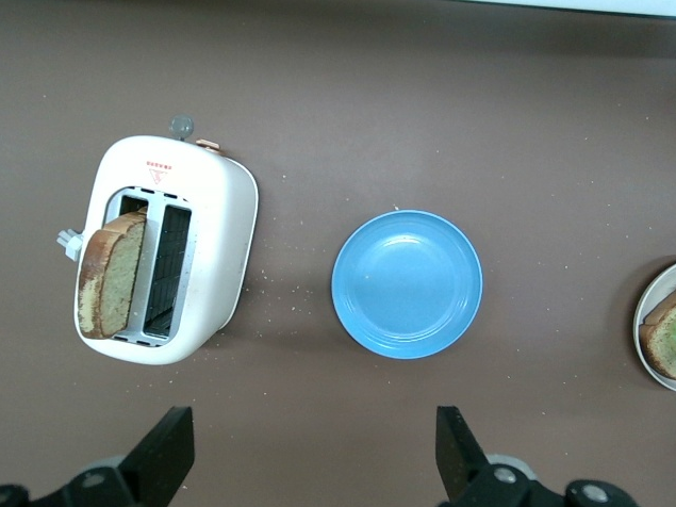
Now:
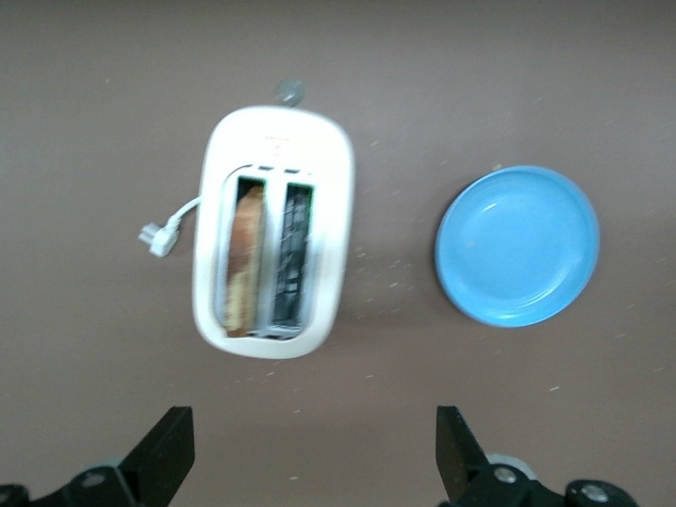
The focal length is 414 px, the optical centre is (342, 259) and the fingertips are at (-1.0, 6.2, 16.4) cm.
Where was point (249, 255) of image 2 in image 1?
[105, 265]
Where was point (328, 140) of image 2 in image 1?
[207, 170]
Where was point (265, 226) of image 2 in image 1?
[145, 241]
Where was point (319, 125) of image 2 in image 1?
[200, 156]
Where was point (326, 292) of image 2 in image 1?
[194, 306]
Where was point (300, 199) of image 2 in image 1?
[184, 221]
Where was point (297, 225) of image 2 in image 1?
[181, 243]
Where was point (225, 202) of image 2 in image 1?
[108, 217]
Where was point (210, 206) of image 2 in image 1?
[94, 219]
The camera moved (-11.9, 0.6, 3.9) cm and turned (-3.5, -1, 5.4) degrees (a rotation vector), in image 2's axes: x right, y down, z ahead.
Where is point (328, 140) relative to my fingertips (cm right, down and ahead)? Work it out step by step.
Match in image 1: (207, 170)
Lens distortion: small
Corrected for the turn = (207, 170) rotated by (3.5, 1, -5.4) degrees = (204, 157)
Disparity in x = 204 - 328 = -124 px
Pixels from centre = 204 - 342 = -138 px
Depth = (focal length · move right - pixels from centre · move ahead) / disparity = (414 · (-11.9) - (-138) · 3.9) / (-124) = (-4926.6 - (-538.2)) / (-124) = -4388.4 / (-124) = 35.4 cm
Right of the camera = (x - centre x) · depth / focal length = (328 - 342) · 35.4 / 414 = -1.2 cm
Down from the camera = (y - centre y) · depth / focal length = (140 - 259) · 35.4 / 414 = -10.2 cm
Offset = (right, down, depth) - fingertips = (-1.2, -10.2, 35.4) - (-1.0, 6.2, 16.4) = (-0.2, -16.4, 19.0) cm
If I closed now, would that point be between the fingertips? no
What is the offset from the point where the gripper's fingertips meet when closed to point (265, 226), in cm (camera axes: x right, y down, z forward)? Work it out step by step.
Match in image 1: (145, 241)
Lens distortion: small
Corrected for the turn = (145, 241) rotated by (3.5, 1, -5.4) degrees = (151, 234)
Disparity in x = 151 - 265 = -114 px
Pixels from centre = 151 - 342 = -191 px
Depth = (focal length · move right - pixels from centre · move ahead) / disparity = (414 · (-11.9) - (-191) · 3.9) / (-114) = (-4926.6 - (-744.9)) / (-114) = -4181.7 / (-114) = 36.7 cm
Right of the camera = (x - centre x) · depth / focal length = (265 - 342) · 36.7 / 414 = -6.8 cm
Down from the camera = (y - centre y) · depth / focal length = (226 - 259) · 36.7 / 414 = -2.9 cm
Offset = (right, down, depth) - fingertips = (-6.8, -2.9, 36.7) - (-1.0, 6.2, 16.4) = (-5.8, -9.1, 20.3) cm
If I closed now, would that point be between the fingertips? no
